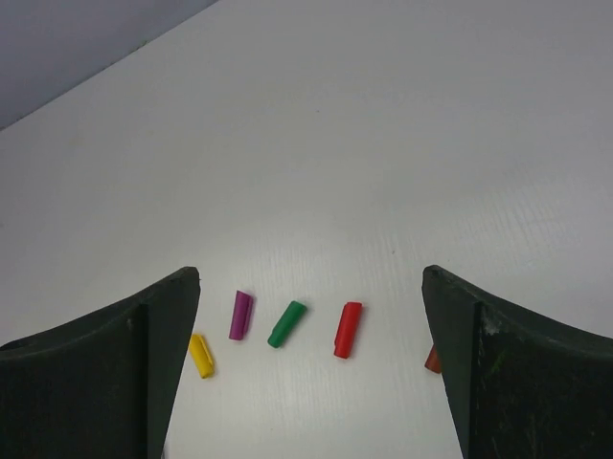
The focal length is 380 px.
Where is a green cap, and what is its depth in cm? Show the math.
Pixel: (297, 310)
Edge pixels: (272, 346), (300, 303)
Apparent size = √((300 − 272)² + (346 − 303)²) = 51 px
Physical size ≈ 4.1 cm
Depth = focal length × physical size / apparent size = 380 × 4.1 / 51 = 30.5 cm
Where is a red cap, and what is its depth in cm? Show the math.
Pixel: (351, 311)
Edge pixels: (339, 357), (354, 302)
Apparent size = √((354 − 339)² + (357 − 302)²) = 57 px
Physical size ≈ 4.1 cm
Depth = focal length × physical size / apparent size = 380 × 4.1 / 57 = 27.3 cm
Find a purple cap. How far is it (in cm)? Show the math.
Pixel: (243, 301)
Edge pixels: (237, 340), (245, 294)
Apparent size = √((245 − 237)² + (340 − 294)²) = 47 px
Physical size ≈ 3.9 cm
Depth = focal length × physical size / apparent size = 380 × 3.9 / 47 = 31.5 cm
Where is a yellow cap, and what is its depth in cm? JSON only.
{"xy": [198, 349], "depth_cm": 32.9}
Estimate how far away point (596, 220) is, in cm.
23.3
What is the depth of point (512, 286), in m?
0.24
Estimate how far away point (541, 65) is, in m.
0.28
